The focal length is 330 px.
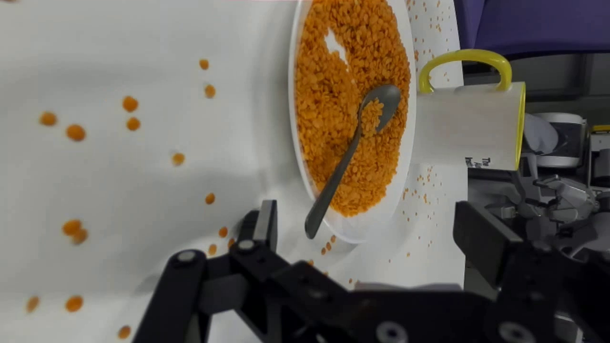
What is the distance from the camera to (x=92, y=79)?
3.64 inches

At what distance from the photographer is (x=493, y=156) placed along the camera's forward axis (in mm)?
287

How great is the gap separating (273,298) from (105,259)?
2.06 inches

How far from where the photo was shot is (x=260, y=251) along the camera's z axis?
110 millimetres

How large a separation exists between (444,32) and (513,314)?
449 millimetres

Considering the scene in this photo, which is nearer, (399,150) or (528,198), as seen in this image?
(399,150)

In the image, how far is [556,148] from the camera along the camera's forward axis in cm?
148.1

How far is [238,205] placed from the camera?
14.2cm

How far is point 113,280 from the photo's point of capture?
0.332ft

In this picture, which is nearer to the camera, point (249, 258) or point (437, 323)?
point (437, 323)

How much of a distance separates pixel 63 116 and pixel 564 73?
9.248 feet

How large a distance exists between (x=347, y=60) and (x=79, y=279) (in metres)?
0.178

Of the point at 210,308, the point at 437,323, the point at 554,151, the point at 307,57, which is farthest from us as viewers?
the point at 554,151

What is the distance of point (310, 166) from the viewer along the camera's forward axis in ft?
0.564

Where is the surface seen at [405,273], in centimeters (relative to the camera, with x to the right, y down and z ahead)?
(11.5, 11.2, 35.7)

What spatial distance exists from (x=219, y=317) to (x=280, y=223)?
0.171ft

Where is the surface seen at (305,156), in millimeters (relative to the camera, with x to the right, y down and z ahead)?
(3, -8, 167)

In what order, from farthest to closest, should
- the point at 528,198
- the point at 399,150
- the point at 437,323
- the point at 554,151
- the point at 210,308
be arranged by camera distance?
the point at 554,151 > the point at 528,198 > the point at 399,150 > the point at 210,308 > the point at 437,323

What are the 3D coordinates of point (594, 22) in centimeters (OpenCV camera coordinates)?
(106.3, -53.7, 118.0)

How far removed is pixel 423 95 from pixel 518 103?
0.079 metres

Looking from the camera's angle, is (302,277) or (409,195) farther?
(409,195)

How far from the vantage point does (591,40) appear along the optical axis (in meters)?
1.140

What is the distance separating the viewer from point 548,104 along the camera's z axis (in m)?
2.205
